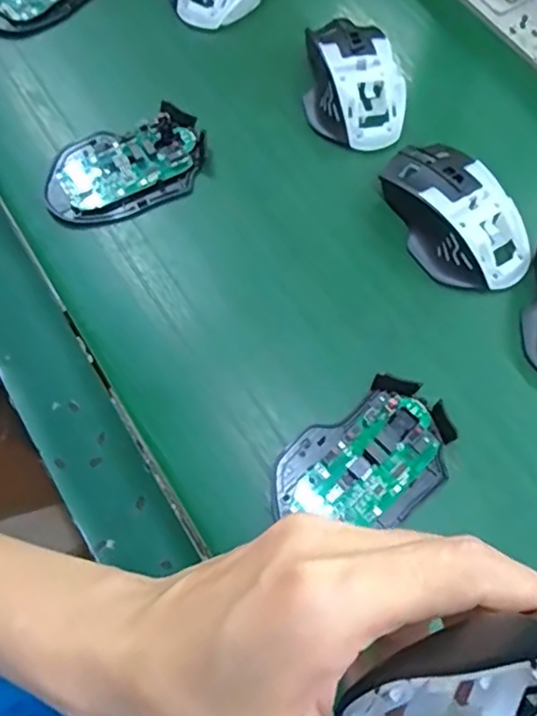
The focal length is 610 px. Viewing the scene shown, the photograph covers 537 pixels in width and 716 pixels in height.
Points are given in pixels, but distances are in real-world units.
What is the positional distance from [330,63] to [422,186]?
117mm

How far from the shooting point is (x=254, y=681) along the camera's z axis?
155mm

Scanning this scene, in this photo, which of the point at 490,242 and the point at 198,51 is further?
the point at 198,51

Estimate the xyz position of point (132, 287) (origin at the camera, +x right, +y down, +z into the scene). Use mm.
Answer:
(-89, -46, 402)

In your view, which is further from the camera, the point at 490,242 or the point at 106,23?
the point at 106,23

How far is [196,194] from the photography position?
427mm

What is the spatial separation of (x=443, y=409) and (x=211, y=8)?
1.168ft

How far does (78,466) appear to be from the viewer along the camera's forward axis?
1.187 ft

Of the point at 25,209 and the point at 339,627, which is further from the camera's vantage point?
the point at 25,209

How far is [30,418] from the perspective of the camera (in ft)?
1.218

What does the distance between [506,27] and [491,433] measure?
13.25 inches

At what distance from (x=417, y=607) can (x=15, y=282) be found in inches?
13.76

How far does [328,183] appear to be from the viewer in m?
0.433

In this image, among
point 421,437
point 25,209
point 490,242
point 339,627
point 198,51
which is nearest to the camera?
point 339,627

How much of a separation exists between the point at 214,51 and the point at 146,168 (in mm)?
139

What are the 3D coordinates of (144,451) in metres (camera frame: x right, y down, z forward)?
(-0.075, 0.056, 0.370)

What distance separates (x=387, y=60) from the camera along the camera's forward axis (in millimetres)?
432

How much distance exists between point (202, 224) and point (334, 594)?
31.3 cm

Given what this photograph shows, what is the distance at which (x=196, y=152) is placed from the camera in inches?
17.05

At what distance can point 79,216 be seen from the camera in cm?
42.1

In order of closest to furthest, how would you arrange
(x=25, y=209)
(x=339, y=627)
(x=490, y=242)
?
(x=339, y=627)
(x=490, y=242)
(x=25, y=209)

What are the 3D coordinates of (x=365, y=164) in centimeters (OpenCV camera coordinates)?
(7.0, -14.0, 43.9)

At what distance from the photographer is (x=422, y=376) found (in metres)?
0.373
